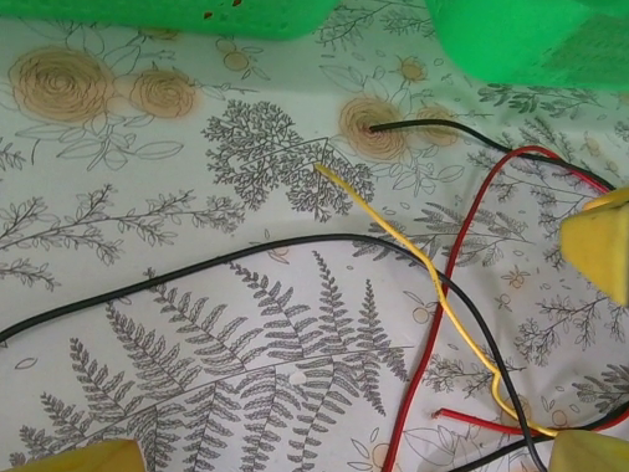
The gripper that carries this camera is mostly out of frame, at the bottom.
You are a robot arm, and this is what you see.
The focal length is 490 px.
I want to know how far the green basket at column 279, row 11 is from the camera. [mm]
223

How big a vertical shift, in the gripper's frame, aims the gripper at the green basket at column 279, row 11? [mm] Positive means up.
+88

how much left or right till im lined up with the green basket at column 279, row 11
[mm] Positive means right.
-30

